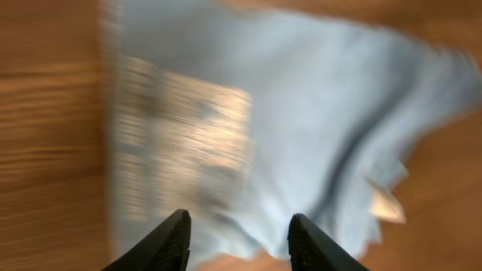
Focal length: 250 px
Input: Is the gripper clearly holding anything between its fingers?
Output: No, nothing clearly held
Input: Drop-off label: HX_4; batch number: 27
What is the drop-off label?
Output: HX_4
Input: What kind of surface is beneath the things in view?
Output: A brown, wood-like surface
Input: Determine whether the light blue T-shirt near [301, 113] is positioned to the right of the gripper in the frame. True or false?
Output: true
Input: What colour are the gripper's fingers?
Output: The gripper's fingers are black.
